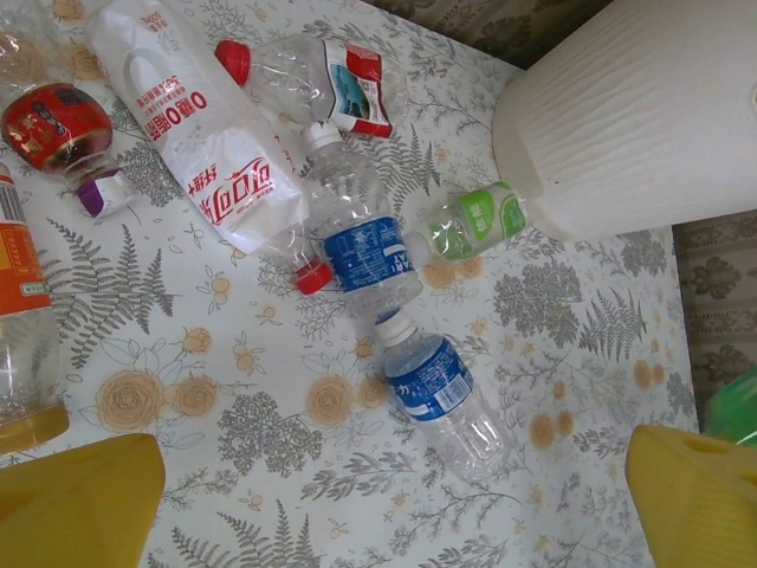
1. Which would a vertical shutter slit moving right-to-left across the frame expose first, the green bottle at pixel [485, 218] or the red cap at pixel [232, 53]?
the green bottle
2. If the arm slides the green bottle at pixel [485, 218] to the left in the image, does that move it toward or away from the red cap at pixel [232, 53]?
toward
